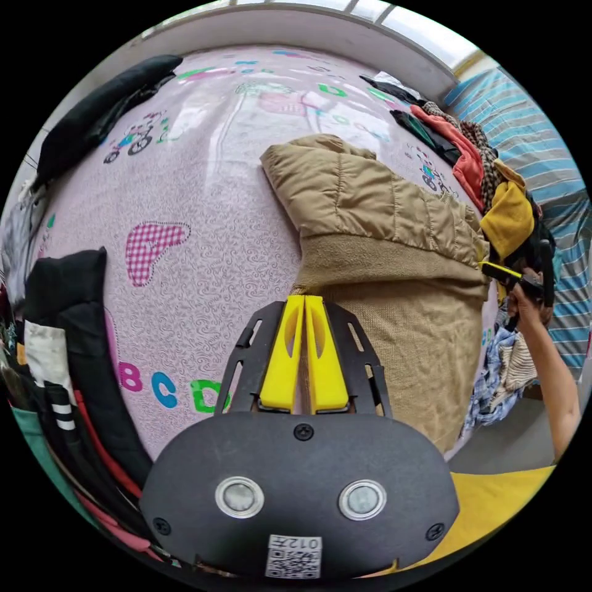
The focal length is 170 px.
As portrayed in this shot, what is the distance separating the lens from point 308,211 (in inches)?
6.42

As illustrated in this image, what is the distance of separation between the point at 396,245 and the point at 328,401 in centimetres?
20.1

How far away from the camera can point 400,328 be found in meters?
0.23

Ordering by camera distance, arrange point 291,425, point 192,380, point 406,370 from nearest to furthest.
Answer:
point 291,425 < point 192,380 < point 406,370

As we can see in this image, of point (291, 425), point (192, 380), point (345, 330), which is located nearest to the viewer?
point (291, 425)

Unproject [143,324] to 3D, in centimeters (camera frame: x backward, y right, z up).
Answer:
(-15.6, -18.3, -2.7)

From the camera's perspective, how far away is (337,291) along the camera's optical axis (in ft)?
0.67

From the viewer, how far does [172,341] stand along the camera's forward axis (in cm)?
16.2

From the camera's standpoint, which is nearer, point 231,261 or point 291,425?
point 291,425

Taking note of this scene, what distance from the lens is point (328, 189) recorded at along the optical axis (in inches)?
6.39

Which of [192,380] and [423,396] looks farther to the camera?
[423,396]

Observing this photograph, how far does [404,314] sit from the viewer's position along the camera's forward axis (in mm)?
229

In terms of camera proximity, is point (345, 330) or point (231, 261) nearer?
point (345, 330)

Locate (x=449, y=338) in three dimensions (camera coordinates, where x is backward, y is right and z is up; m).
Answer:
(-0.252, 0.288, -0.071)

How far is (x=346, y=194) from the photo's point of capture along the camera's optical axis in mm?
166

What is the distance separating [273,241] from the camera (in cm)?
19.6

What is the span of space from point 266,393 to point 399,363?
234mm

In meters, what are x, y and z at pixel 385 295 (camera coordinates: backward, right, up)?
(-0.218, 0.118, 0.008)

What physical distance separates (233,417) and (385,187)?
0.867 ft

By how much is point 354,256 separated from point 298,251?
0.07m

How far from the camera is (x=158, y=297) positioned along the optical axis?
162 millimetres

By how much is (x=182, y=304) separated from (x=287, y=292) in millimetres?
120

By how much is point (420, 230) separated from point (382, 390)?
0.766 ft
